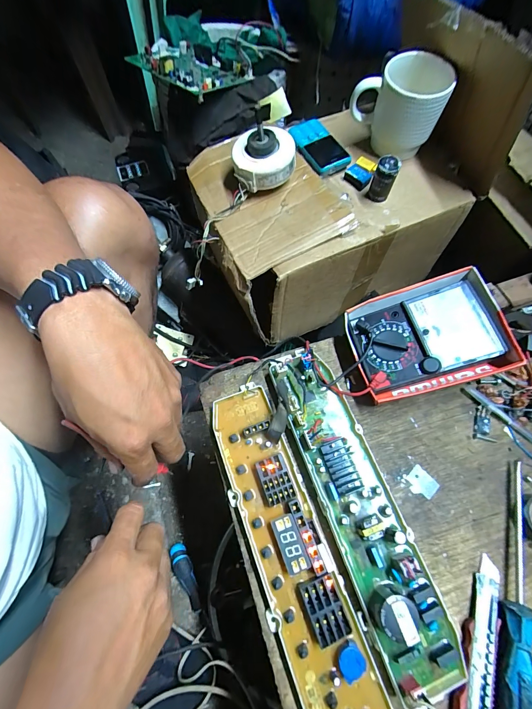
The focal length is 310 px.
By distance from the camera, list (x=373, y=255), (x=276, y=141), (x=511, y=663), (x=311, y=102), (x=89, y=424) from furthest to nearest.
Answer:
(x=311, y=102) > (x=373, y=255) > (x=276, y=141) > (x=511, y=663) > (x=89, y=424)

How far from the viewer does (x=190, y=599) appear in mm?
554

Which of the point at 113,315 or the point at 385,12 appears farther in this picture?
the point at 385,12

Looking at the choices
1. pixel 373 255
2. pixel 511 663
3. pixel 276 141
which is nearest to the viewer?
pixel 511 663

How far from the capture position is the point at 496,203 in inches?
18.54

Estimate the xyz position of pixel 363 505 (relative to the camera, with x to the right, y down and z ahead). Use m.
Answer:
(0.102, 0.158, 0.327)

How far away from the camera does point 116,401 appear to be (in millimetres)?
211

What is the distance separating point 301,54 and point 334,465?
28.03 inches

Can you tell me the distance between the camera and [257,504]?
1.102ft

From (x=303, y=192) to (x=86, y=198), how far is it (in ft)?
0.97

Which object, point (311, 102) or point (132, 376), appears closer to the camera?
point (132, 376)

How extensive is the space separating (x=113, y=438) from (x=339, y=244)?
0.36 m

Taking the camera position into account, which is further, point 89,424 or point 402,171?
point 402,171

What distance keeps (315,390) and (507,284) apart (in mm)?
309

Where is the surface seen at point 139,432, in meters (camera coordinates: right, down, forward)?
(-0.090, 0.055, 0.220)

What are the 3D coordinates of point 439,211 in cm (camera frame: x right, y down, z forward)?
(25.4, -20.9, 45.5)

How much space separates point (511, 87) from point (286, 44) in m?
0.40

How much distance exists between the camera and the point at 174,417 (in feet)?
0.81

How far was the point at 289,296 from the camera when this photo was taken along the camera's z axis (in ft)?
1.53

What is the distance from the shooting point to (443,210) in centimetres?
45.6

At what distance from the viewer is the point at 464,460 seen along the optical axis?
14.49 inches

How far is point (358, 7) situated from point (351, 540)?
0.72 m

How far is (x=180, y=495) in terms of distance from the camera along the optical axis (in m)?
0.64
